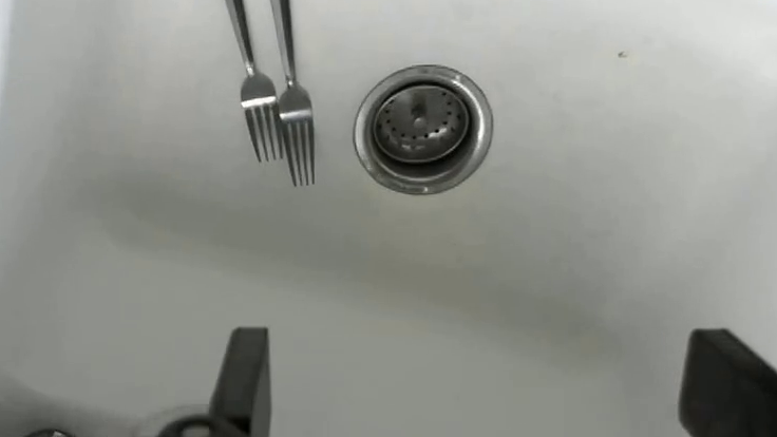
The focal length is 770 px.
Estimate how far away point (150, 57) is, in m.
0.592
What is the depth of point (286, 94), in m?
0.615
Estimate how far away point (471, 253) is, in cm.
69.8
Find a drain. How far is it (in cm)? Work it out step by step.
Pixel: (423, 119)
Opposite edges: (355, 129), (490, 129)
Size in the image = 490 − 355 = 135 px
Real size ≈ 11.2 cm
Depth = focal length × real size ÷ size in the image = 770 × 11.2 ÷ 135 = 63.9 cm
